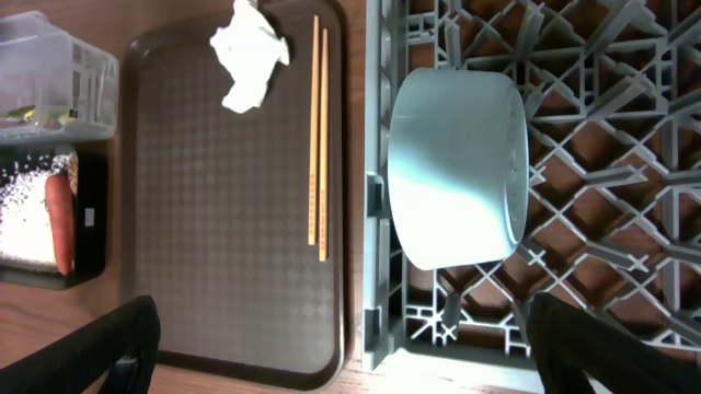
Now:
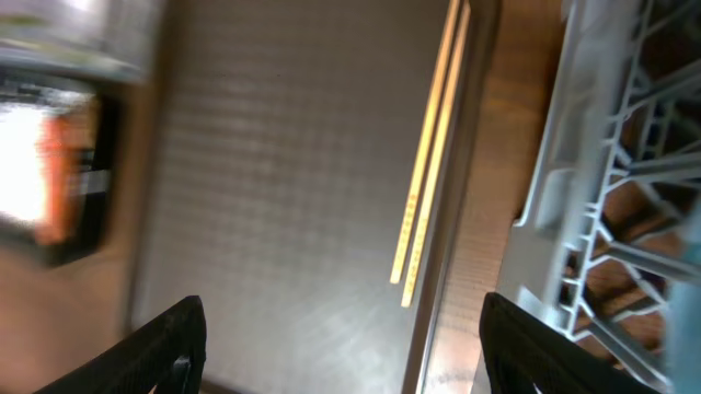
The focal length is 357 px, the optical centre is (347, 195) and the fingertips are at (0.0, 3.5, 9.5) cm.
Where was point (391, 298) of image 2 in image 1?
[311, 257]
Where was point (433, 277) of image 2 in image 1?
[337, 234]
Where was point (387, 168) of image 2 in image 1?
[293, 160]
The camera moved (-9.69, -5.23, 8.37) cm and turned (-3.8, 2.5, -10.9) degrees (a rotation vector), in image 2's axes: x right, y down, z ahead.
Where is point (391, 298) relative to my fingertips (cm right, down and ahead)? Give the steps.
Match in image 1: (311, 257)
Lens distortion: small
With the camera's turn undone = (311, 257) rotated by (3.8, -2.5, 10.9) degrees = (287, 224)
Disparity in x = 287 − 391 = -104 px
Pixels from centre = 287 − 347 = -60 px
Depth = (focal length × move right − pixels from centre × move ahead) / disparity = (357 × (-9.69) − (-60) × 8.37) / (-104) = (-3459.33 − (-502.2)) / (-104) = -2957.13 / (-104) = 28.4 cm
Right of the camera = (x − centre x) × depth / focal length = (391 − 347) × 28.4 / 357 = 3.5 cm
Down from the camera = (y − centre y) × depth / focal length = (298 − 195) × 28.4 / 357 = 8.2 cm
From the fingertips = (right, down, depth) − fingertips = (3.5, 8.2, 28.4) − (0.0, 3.5, 9.5) = (3.5, 4.7, 18.9) cm
Between the fingers? no
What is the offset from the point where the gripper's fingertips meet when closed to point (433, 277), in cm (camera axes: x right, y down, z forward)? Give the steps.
Match in image 1: (337, 234)
Lens distortion: small
With the camera's turn undone = (337, 234) rotated by (3.8, -2.5, 10.9) degrees = (317, 206)
Disparity in x = 317 − 433 = -116 px
Pixels from centre = 317 − 347 = -30 px
Depth = (focal length × move right − pixels from centre × move ahead) / disparity = (357 × (-9.69) − (-30) × 8.37) / (-116) = (-3459.33 − (-251.1)) / (-116) = -3208.23 / (-116) = 27.7 cm
Right of the camera = (x − centre x) × depth / focal length = (433 − 347) × 27.7 / 357 = 6.7 cm
Down from the camera = (y − centre y) × depth / focal length = (277 − 195) × 27.7 / 357 = 6.4 cm
From the fingertips = (right, down, depth) − fingertips = (6.7, 6.4, 27.7) − (0.0, 3.5, 9.5) = (6.7, 2.9, 18.2) cm
Between the fingers? no
